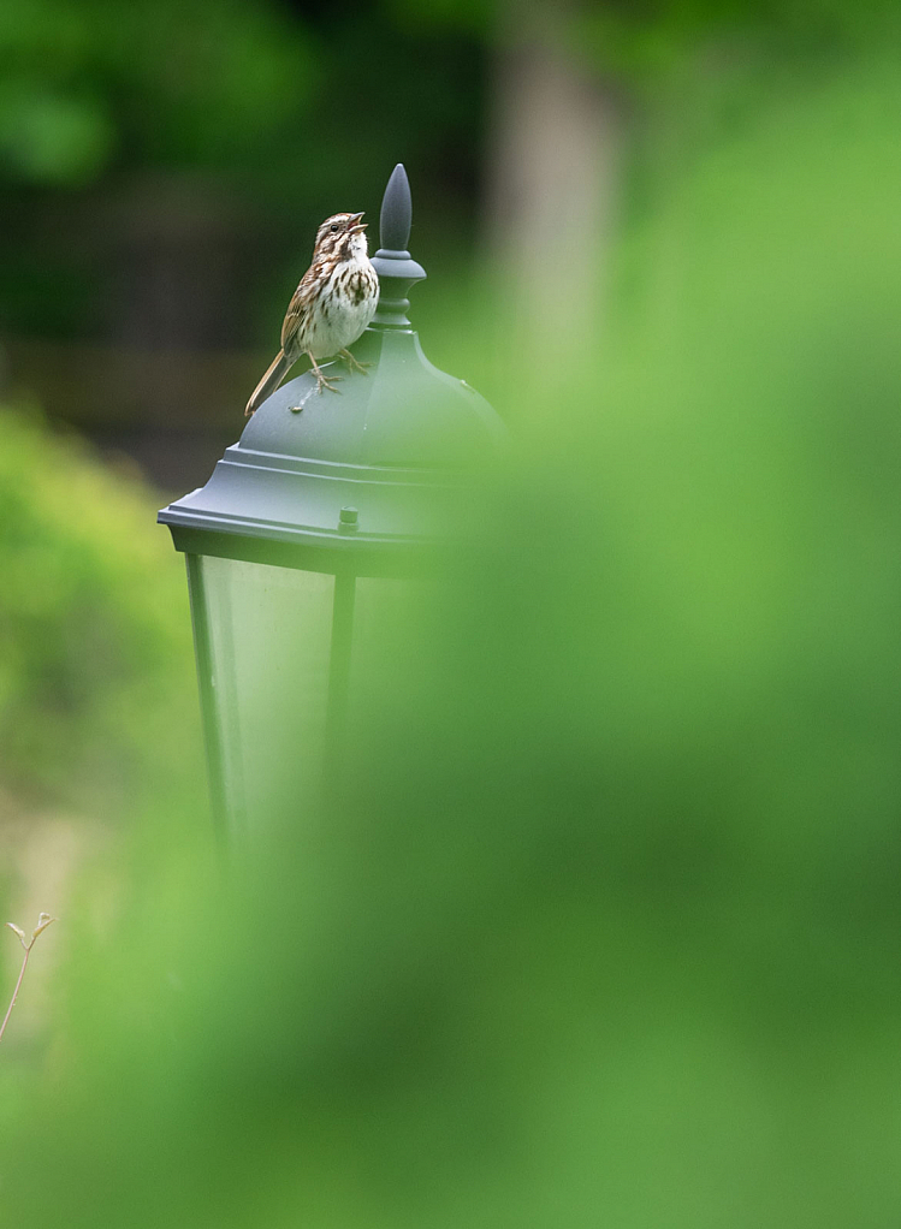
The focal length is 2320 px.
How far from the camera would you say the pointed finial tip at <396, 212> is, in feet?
4.7 feet

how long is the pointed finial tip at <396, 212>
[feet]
0.2 feet

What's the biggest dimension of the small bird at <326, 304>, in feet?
0.5 feet

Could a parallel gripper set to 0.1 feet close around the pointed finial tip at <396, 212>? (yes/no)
Yes

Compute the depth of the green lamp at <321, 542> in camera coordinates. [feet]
4.3 feet

